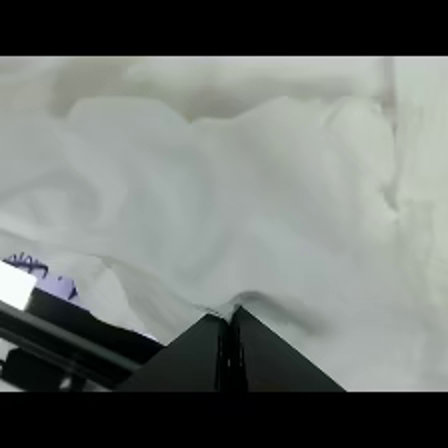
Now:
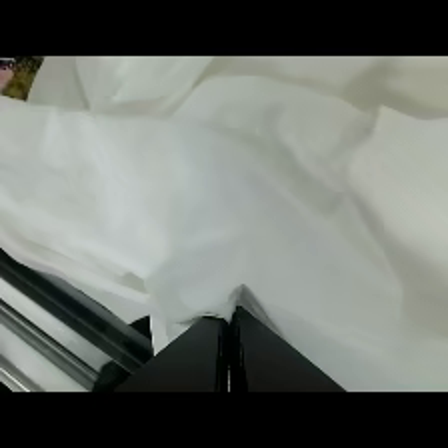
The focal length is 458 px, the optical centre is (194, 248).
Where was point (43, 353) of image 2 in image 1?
out of view
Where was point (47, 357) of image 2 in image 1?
out of view
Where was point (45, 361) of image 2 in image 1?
out of view
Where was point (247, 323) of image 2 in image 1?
on the gripper
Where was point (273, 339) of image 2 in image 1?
on the gripper
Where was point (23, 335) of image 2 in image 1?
out of view
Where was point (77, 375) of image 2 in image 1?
out of view
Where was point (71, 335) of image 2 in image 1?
out of view
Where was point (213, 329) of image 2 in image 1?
on the gripper
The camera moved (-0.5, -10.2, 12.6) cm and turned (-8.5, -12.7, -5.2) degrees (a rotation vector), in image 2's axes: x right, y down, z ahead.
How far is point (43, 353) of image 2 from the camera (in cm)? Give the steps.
Same point in image 1: out of view, so can't triangulate
Estimated depth ≈ 48.2 cm
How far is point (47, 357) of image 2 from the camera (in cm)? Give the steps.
Same point in image 1: out of view, so can't triangulate
Estimated depth ≈ 48.1 cm
